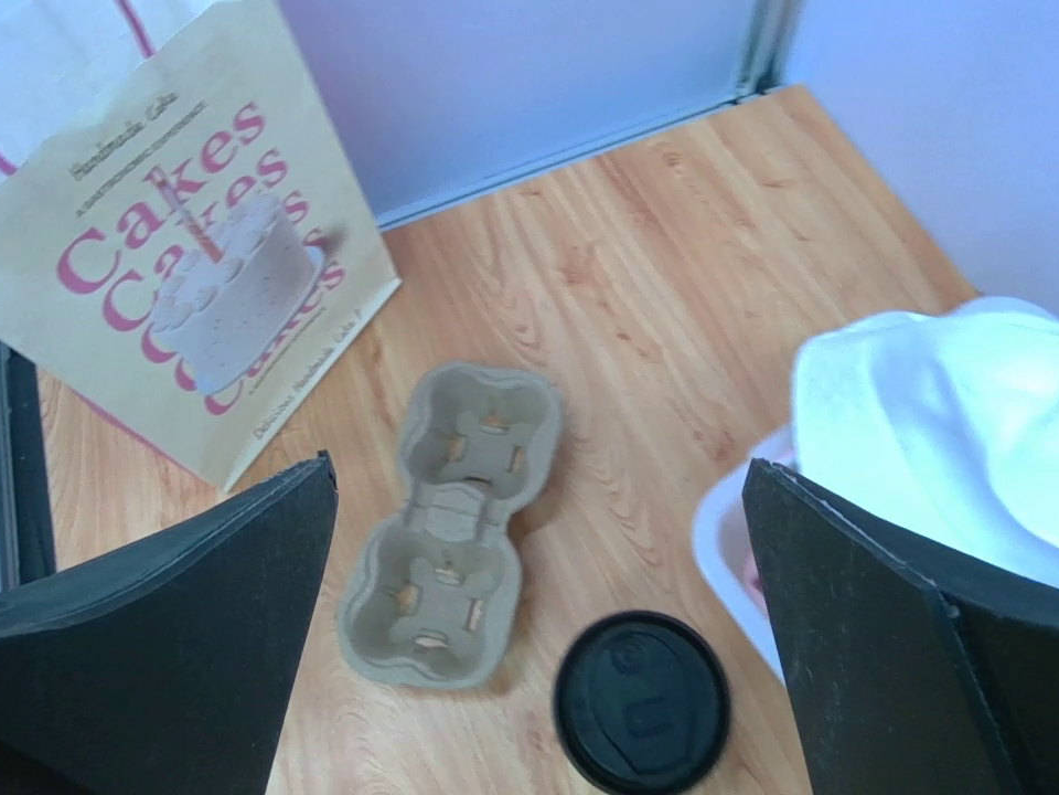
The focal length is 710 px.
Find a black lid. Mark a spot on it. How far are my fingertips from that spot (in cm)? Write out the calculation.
Where the fingertips would meet: at (538, 477), depth ≈ 14.9 cm
Black lid: at (643, 700), depth ≈ 34.2 cm
Forward = object depth - fingertip depth = 34.2 - 14.9 = 19.3 cm
Right of the fingertips ≈ 5.0 cm
Down from the fingertips ≈ 13.0 cm
Distance = √(forward² + right² + down²) = √(19.3² + 5.0² + 13.0²) = 23.8 cm
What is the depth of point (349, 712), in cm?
44.3
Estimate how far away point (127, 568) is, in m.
0.090
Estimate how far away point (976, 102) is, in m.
0.485
